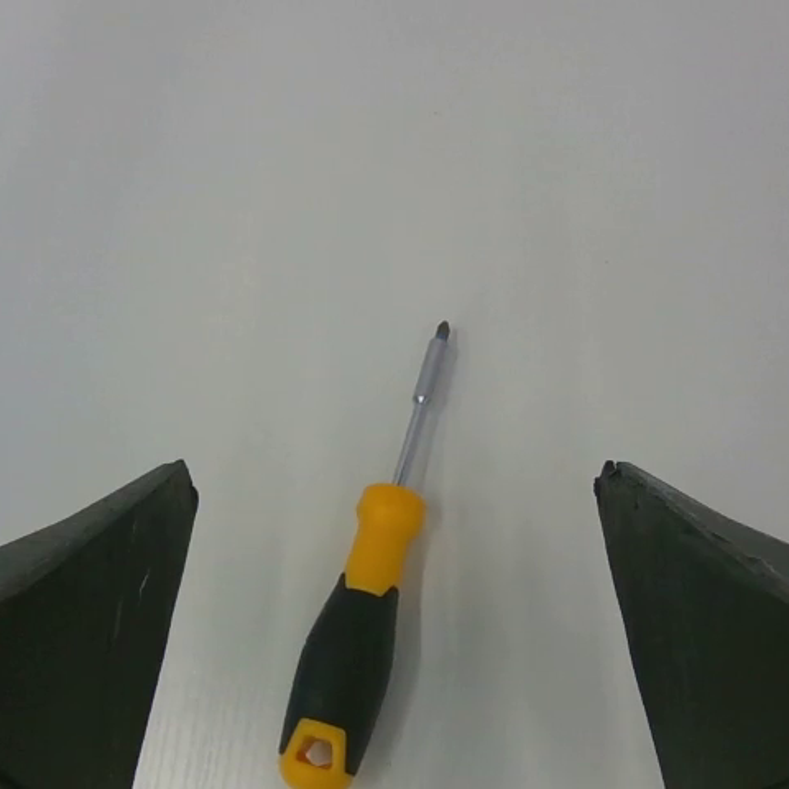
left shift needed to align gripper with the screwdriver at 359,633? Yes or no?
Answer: Yes.
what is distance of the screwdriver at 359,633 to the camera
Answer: 9.6in or so.
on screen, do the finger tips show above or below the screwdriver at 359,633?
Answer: In the image, the finger tips are above the screwdriver at 359,633.
